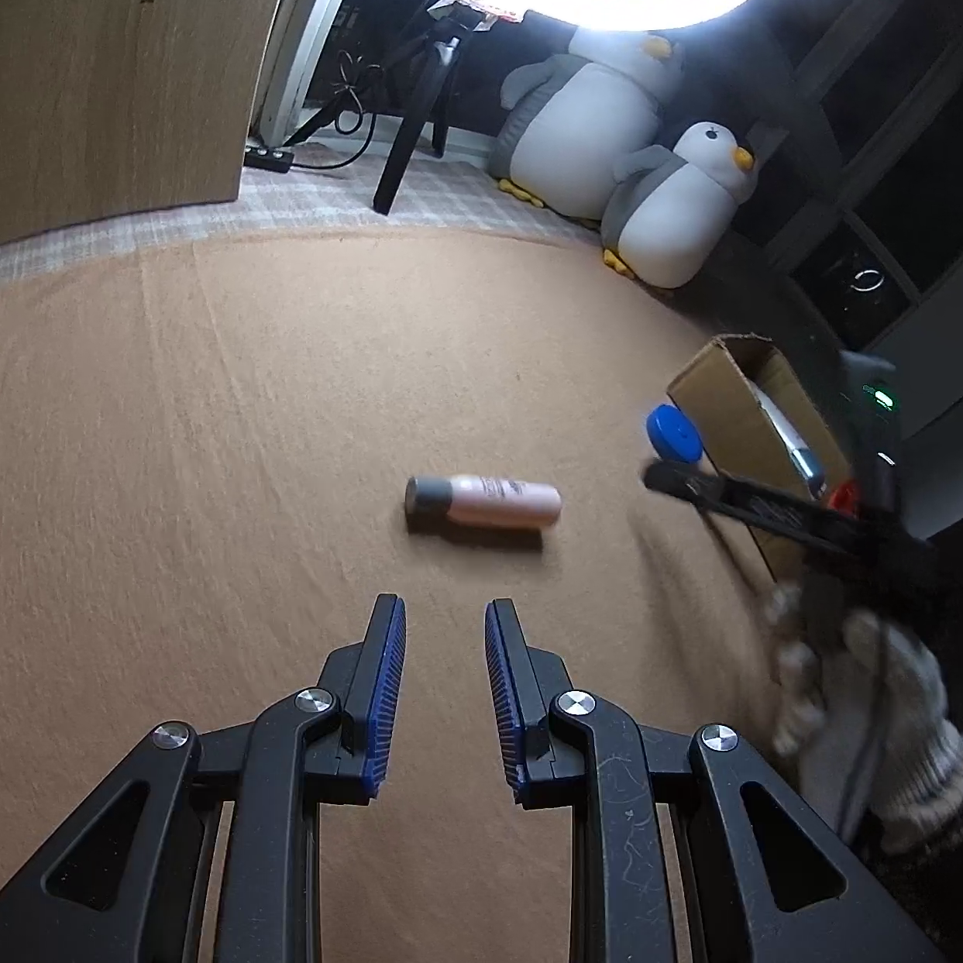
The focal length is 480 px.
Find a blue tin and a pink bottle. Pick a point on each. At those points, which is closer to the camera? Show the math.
Blue tin: pixel (674, 435), depth ≈ 30.7 cm
Pink bottle: pixel (484, 500), depth ≈ 20.5 cm
Comparison: 20.5 < 30.7
Closer: pink bottle
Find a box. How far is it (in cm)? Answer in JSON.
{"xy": [728, 414], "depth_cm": 31.2}
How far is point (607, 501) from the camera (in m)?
0.26
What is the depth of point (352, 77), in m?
0.28
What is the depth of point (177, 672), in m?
0.14
